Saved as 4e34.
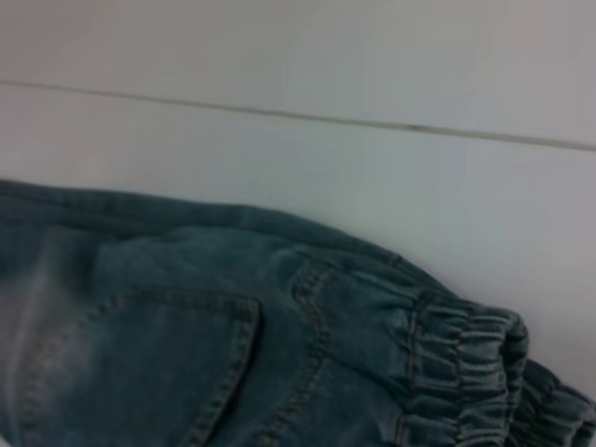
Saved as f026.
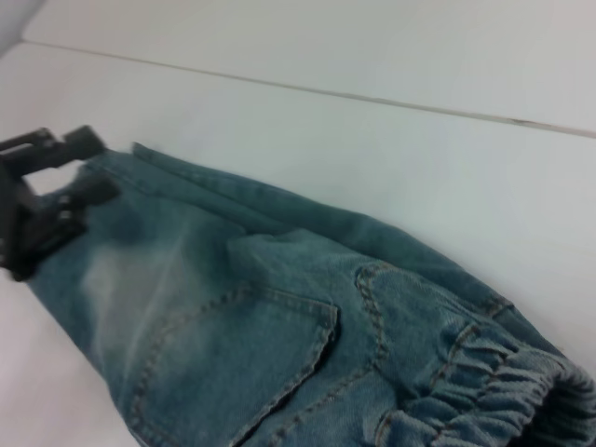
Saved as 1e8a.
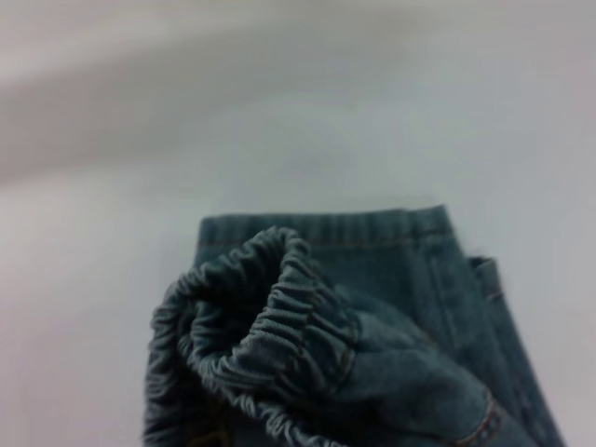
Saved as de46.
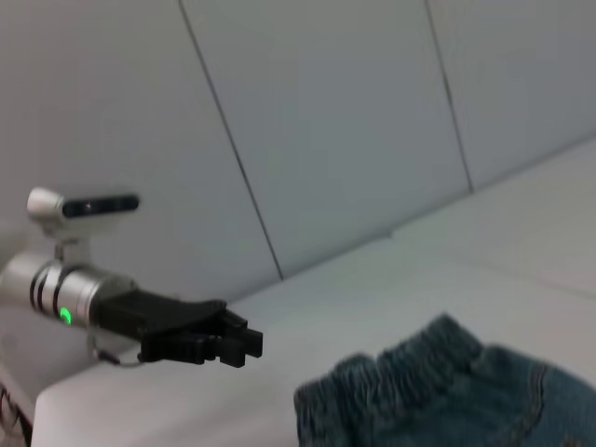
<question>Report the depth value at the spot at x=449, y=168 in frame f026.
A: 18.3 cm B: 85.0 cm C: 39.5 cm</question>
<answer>C</answer>
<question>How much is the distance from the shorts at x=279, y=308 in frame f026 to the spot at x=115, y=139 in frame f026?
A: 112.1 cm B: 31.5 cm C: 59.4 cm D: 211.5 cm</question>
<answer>B</answer>
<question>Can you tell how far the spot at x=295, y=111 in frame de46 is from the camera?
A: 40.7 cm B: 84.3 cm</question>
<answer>B</answer>
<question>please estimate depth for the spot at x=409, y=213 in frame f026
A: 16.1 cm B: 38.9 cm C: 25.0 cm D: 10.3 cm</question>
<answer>B</answer>
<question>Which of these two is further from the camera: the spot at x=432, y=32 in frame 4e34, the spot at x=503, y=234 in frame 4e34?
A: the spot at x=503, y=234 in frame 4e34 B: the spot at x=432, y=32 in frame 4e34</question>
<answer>B</answer>
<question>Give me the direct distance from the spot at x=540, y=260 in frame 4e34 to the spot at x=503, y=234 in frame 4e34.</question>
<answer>2.4 cm</answer>
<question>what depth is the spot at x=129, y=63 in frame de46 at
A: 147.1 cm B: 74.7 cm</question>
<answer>B</answer>
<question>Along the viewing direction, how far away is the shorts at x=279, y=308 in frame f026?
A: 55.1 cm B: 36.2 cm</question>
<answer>B</answer>
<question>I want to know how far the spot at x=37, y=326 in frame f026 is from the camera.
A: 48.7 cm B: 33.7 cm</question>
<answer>A</answer>
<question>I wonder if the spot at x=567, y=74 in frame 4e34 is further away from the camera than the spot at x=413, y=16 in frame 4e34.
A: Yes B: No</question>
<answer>B</answer>
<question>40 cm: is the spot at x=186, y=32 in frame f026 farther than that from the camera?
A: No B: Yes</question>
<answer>B</answer>
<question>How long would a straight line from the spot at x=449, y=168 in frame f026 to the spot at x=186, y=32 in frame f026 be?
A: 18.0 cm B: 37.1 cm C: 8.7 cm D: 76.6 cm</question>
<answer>B</answer>
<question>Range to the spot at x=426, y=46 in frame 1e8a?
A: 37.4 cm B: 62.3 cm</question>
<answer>A</answer>
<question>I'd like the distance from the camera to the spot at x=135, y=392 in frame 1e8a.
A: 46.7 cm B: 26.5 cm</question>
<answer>B</answer>
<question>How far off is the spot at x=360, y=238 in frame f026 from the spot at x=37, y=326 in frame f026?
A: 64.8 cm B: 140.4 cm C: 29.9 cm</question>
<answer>C</answer>
